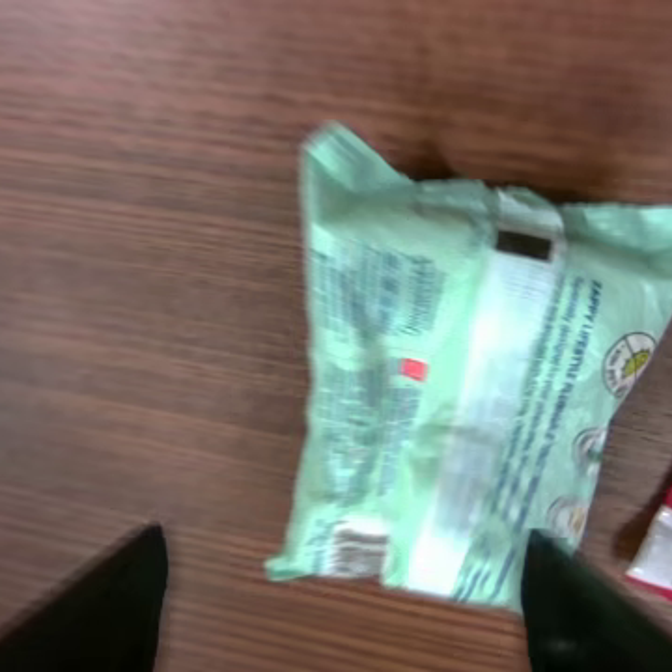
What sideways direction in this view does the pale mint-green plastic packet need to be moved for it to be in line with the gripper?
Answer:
Left
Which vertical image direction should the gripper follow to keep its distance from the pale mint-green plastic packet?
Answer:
Down
